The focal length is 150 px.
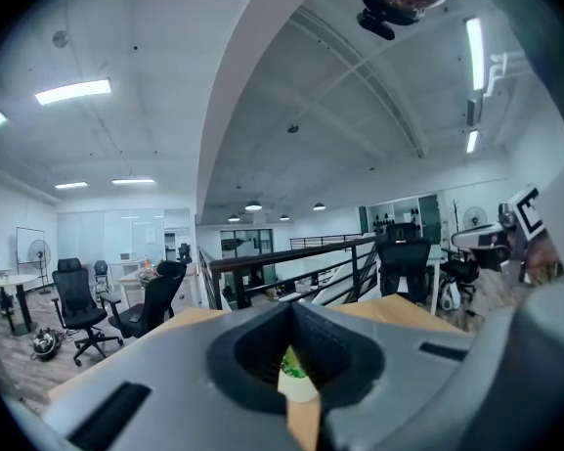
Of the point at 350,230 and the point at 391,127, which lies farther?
the point at 350,230

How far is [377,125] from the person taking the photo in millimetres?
2629

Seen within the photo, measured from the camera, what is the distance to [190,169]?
409.1 centimetres

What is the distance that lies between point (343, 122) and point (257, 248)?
5.911 metres

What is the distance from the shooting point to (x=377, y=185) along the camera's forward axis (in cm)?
508.8

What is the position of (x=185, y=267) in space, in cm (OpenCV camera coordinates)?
(-82.8, 35.3, 112.0)

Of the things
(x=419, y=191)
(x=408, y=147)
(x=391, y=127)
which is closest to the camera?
(x=391, y=127)

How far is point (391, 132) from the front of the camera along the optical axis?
2782mm

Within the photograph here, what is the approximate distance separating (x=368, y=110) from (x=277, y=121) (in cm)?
184.7

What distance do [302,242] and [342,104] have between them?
5.743m

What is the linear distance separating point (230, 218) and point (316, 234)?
3.932m

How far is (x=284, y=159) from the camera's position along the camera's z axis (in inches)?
156.03

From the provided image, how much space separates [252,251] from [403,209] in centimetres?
710.9

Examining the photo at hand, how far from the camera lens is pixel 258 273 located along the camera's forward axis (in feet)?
27.567

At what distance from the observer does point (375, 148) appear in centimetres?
348.7

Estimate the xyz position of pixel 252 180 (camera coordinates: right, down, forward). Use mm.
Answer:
(-1019, -1553, 4960)

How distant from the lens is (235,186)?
5.150 meters

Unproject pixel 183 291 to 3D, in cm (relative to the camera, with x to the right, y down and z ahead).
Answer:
(-203.2, 132.0, 258.0)

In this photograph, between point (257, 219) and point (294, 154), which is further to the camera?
point (257, 219)

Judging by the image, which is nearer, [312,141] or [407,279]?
[407,279]

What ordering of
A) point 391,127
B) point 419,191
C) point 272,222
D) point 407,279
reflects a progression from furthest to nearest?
1. point 272,222
2. point 419,191
3. point 391,127
4. point 407,279

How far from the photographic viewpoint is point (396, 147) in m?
3.347

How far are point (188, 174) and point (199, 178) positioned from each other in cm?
294.7
